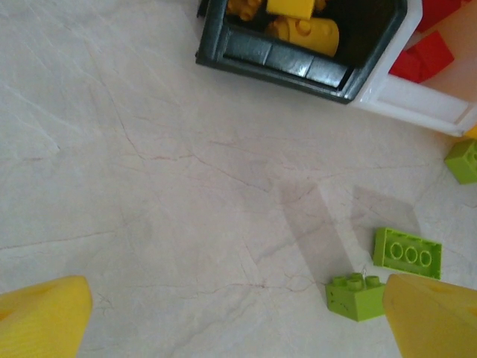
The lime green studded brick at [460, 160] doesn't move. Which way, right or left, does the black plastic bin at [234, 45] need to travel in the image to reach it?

right

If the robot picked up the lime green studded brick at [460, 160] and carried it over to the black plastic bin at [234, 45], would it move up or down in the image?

up

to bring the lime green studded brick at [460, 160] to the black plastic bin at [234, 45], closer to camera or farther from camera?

closer

